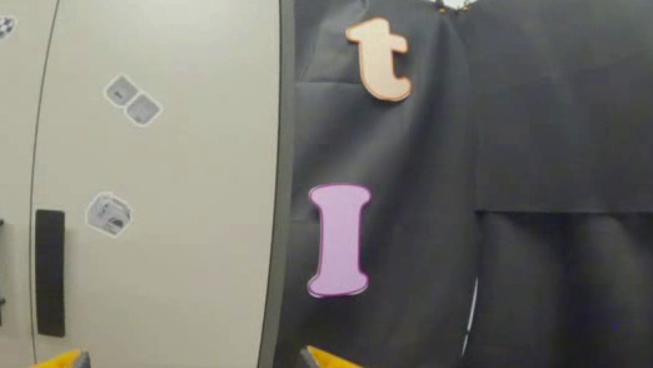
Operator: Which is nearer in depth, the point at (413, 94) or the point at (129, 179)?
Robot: That's the point at (129, 179).
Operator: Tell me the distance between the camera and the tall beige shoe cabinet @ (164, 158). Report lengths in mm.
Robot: Its depth is about 368 mm.
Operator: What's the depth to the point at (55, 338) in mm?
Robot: Approximately 323 mm.
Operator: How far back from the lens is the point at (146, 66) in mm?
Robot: Close to 366 mm.
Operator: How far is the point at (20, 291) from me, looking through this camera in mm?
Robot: 313 mm or so.
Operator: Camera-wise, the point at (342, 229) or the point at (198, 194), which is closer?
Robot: The point at (198, 194) is closer.
